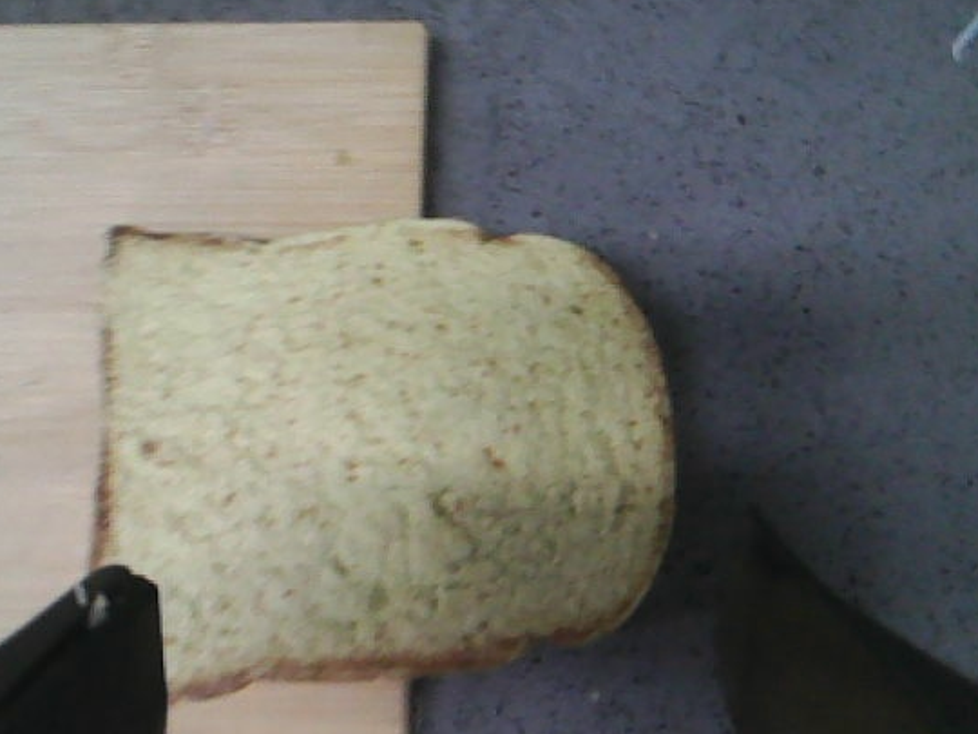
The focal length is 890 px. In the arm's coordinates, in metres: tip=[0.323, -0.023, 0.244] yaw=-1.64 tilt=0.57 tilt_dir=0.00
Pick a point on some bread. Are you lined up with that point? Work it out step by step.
Bread: at (390, 453)
Where the gripper would land: (458, 600)
Offset right in the picture ~ -0.016 m
Offset up in the picture ~ 0.036 m
Picture right, in the arm's axes = (cos(yaw), sin(yaw)) = (cos(-1.64), sin(-1.64)) = (-0.069, -0.998)
Picture up, in the arm's axes = (-sin(yaw), cos(yaw)) = (0.998, -0.069)
Move = offset right * picture right + offset up * picture up = -0.016 * (-0.069, -0.998) + 0.036 * (0.998, -0.069) = (0.037, 0.013) m
Target = tip + move = (0.323, -0.023) + (0.037, 0.013) = (0.360, -0.010) m
Length of the move = sqrt(0.037**2 + 0.013**2) = 0.039 m
Lined up (within 0.02 m)? 0.039 >= 0.02, so no
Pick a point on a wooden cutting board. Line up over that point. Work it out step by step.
Wooden cutting board: at (2, 142)
Where the gripper would land: (458, 600)
Offset right in the picture ~ -0.126 m
Offset up in the picture ~ 0.129 m
Picture right, in the arm's axes = (cos(yaw), sin(yaw)) = (cos(-1.64), sin(-1.64)) = (-0.069, -0.998)
Picture up, in the arm's axes = (-sin(yaw), cos(yaw)) = (0.998, -0.069)
Move = offset right * picture right + offset up * picture up = -0.126 * (-0.069, -0.998) + 0.129 * (0.998, -0.069) = (0.137, 0.117) m
Target = tip + move = (0.323, -0.023) + (0.137, 0.117) = (0.460, 0.094) m
Length of the move = sqrt(0.137**2 + 0.117**2) = 0.180 m
Lined up before the move (within 0.02 m)? 0.180 >= 0.02, so no
